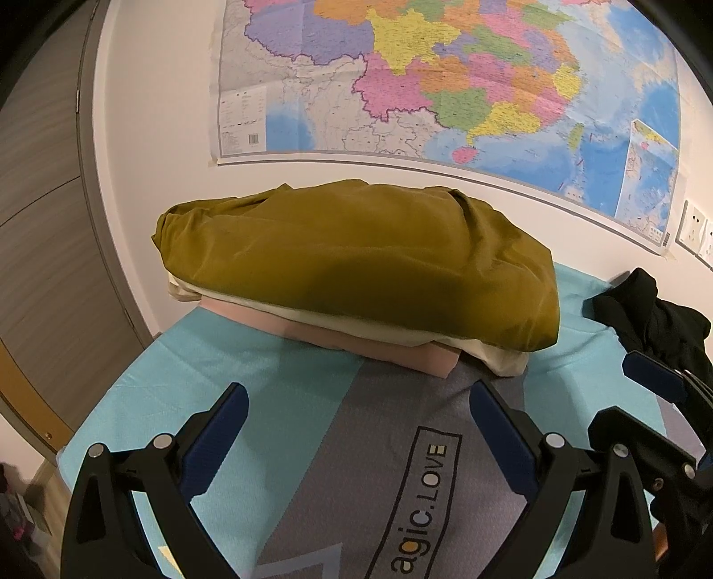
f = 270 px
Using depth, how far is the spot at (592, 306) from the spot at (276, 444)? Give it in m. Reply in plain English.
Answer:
Best guess: 0.501 m.
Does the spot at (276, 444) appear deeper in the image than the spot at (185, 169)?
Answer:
No
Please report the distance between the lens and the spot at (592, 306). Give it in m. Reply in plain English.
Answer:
Somewhere near 0.344 m.
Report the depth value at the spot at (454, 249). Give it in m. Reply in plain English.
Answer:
Its depth is about 0.212 m.
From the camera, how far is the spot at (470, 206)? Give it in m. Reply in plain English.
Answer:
About 0.268 m from the camera.
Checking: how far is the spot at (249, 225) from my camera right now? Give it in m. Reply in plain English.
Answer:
The spot at (249, 225) sits about 0.274 m away.
